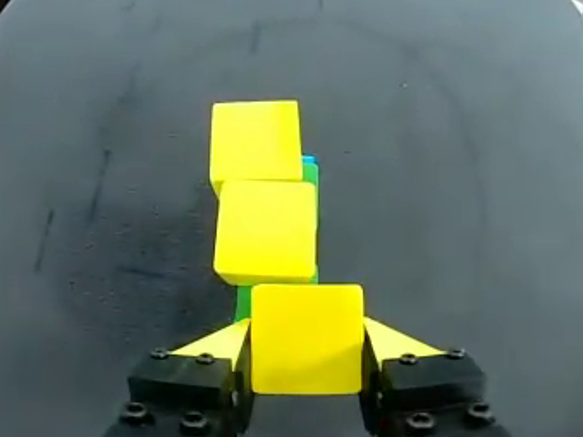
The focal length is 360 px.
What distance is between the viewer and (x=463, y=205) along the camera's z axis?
0.697ft

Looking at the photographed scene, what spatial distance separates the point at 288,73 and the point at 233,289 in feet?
0.483

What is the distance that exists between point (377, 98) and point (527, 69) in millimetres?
162

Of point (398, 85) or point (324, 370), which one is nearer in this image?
point (324, 370)

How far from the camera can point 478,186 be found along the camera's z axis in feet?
0.712

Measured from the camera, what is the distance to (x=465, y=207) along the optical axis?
212 mm

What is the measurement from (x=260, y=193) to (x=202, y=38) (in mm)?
186

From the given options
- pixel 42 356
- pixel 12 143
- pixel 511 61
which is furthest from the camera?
pixel 511 61

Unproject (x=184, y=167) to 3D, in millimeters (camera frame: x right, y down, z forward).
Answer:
(-64, -30, 210)

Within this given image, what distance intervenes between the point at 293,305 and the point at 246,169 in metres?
0.047

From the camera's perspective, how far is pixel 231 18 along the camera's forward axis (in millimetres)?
248

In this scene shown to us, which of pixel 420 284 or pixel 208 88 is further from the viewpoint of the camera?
pixel 208 88

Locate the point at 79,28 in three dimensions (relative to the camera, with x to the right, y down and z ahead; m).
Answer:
(-0.185, -0.158, 0.241)

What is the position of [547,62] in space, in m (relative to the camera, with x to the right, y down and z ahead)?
(0.247, -0.145, 0.260)

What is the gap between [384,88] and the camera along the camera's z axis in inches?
9.26

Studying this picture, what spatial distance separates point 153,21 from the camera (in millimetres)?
245

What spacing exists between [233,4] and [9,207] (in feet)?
0.756

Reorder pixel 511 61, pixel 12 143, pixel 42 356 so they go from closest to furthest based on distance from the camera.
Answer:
pixel 42 356 < pixel 12 143 < pixel 511 61

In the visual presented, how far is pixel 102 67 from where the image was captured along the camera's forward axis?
0.229 m

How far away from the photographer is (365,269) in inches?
7.80

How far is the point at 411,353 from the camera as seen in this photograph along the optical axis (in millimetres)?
82

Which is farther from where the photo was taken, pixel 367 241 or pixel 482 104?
pixel 482 104

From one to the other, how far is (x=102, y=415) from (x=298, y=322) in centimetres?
15.4
